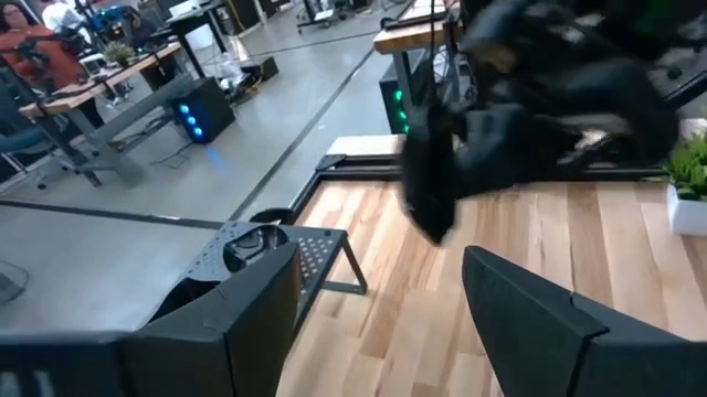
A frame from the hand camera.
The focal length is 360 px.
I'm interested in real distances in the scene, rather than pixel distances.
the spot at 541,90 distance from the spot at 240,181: 2772 millimeters
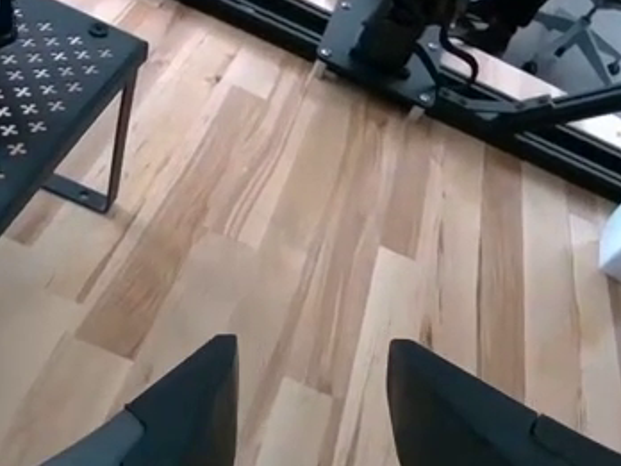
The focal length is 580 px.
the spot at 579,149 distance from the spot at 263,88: 352 millimeters
